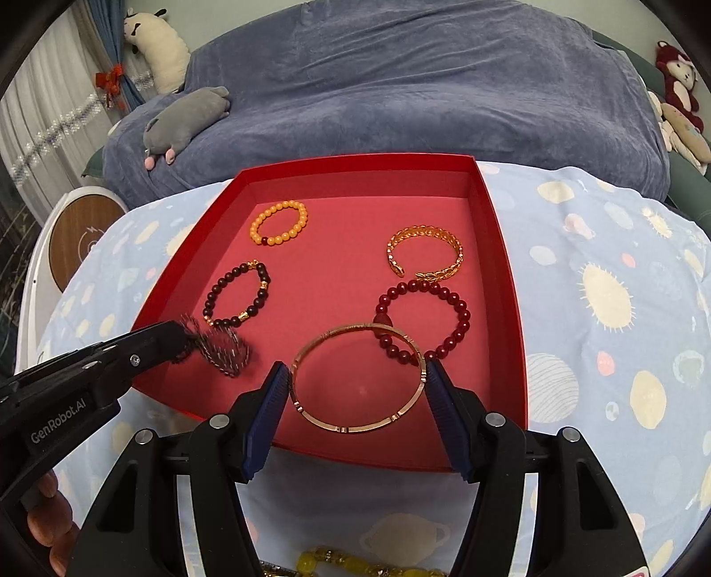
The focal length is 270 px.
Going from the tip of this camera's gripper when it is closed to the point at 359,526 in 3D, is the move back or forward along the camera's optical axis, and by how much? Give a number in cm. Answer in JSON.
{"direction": "back", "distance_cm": 2.2}

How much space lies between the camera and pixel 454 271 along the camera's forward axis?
0.190 meters

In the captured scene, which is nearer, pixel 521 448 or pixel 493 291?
pixel 521 448

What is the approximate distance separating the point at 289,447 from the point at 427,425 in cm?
7.7

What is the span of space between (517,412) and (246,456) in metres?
0.103

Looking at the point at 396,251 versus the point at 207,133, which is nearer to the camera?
the point at 396,251

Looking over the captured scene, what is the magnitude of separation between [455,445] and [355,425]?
0.078 meters

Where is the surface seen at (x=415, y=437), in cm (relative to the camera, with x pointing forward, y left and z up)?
(13.3, -3.1, -7.5)

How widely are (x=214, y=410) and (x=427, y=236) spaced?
0.210 m

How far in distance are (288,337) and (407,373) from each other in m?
0.084

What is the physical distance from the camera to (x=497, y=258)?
15.1cm

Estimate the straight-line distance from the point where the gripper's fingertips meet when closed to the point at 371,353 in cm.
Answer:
4.0

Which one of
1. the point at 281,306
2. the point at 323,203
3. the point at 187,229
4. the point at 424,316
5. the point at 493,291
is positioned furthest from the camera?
the point at 187,229

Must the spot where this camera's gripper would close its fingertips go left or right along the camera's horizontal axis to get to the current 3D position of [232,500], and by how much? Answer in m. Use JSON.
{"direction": "left", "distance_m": 0.030}

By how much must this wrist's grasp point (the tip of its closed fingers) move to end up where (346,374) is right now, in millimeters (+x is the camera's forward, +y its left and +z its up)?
(34, 8, -9)

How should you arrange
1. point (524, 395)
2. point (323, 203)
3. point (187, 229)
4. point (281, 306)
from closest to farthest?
1. point (524, 395)
2. point (281, 306)
3. point (323, 203)
4. point (187, 229)

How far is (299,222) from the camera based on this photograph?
251 millimetres

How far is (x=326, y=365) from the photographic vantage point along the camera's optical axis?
0.168 m

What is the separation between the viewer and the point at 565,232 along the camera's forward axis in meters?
0.199

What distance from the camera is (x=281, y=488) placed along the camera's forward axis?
0.125m

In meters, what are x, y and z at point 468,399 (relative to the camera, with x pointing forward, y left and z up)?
(0.087, -0.039, -0.035)

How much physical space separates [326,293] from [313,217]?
0.321ft

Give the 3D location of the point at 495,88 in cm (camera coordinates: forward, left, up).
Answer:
(65.3, -48.2, 73.4)

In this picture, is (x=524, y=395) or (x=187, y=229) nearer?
(x=524, y=395)

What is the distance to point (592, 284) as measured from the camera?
0.163 meters

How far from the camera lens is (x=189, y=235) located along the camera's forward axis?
0.665 ft

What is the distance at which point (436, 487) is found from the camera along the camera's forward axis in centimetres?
11.5
